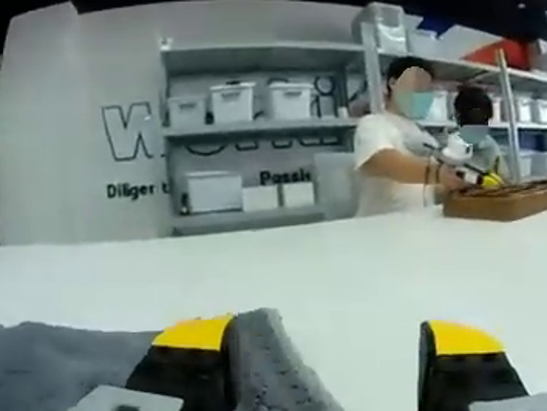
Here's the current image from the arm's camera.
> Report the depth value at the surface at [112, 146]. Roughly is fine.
The surface at [112, 146] is at a depth of 247 centimetres.
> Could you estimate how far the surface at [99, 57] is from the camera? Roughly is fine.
The estimated depth of the surface at [99, 57] from the camera is 238 centimetres.
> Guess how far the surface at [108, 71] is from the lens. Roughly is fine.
The range from the camera to the surface at [108, 71] is 242 centimetres.
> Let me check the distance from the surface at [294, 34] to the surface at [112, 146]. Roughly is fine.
The distance from the surface at [294, 34] to the surface at [112, 146] is 188 centimetres.
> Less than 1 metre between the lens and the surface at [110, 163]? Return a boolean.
False
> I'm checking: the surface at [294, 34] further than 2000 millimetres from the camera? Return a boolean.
True
